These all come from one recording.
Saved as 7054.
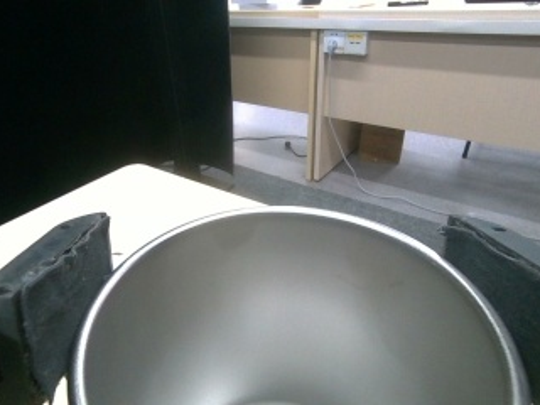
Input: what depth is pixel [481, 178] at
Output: 182.3 cm
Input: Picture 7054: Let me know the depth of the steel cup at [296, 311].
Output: 10.4 cm
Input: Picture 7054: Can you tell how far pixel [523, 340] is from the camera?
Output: 7.3 cm
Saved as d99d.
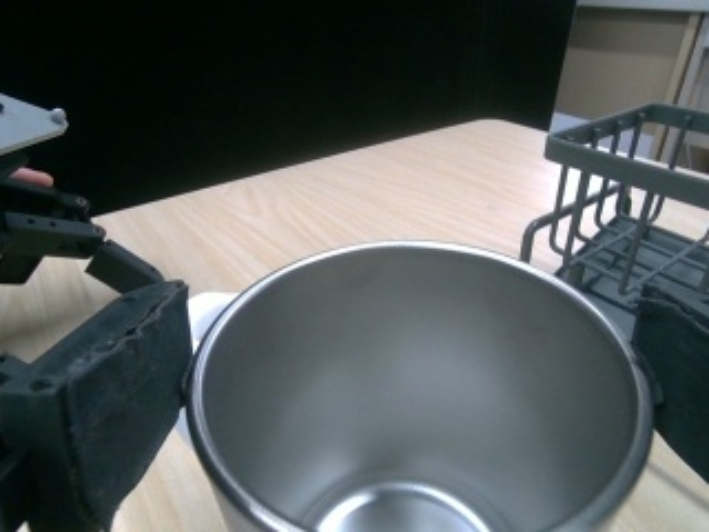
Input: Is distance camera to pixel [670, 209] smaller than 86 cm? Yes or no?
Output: yes
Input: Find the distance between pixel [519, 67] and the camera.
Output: 134.6 cm
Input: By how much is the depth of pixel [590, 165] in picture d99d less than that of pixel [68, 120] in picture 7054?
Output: 84.5 cm
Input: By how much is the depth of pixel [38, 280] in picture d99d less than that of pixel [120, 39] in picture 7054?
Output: 81.3 cm
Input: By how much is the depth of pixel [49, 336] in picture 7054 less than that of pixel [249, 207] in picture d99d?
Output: 33.6 cm
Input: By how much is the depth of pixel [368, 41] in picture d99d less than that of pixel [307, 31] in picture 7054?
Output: 40.9 cm
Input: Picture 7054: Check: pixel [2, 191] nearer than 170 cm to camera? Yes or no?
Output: yes
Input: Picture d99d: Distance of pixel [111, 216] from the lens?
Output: 39.3 cm
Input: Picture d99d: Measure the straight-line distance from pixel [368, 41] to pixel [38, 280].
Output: 94.3 cm
